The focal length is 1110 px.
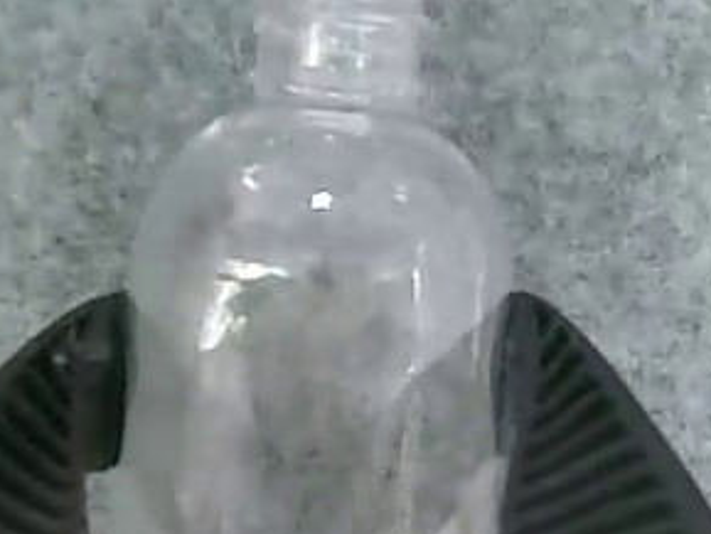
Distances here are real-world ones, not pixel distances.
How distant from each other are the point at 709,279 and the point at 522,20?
0.147 feet

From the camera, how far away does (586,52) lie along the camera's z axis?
147mm

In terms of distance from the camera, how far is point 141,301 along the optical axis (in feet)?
0.425

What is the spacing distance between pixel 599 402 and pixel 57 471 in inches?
2.06

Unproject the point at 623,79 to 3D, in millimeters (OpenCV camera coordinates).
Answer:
(36, -25, 149)

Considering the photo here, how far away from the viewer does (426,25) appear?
0.141m

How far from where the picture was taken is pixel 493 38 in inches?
5.66

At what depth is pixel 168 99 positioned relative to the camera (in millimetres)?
135

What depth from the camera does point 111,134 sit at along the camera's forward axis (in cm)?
13.4

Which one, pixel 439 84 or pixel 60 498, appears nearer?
pixel 60 498

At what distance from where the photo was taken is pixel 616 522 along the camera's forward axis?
0.098m

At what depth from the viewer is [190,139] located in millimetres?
134

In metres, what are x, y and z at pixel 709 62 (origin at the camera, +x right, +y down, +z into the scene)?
(0.049, -0.028, 0.151)

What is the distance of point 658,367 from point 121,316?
0.073 m

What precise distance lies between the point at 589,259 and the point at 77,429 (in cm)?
7.3
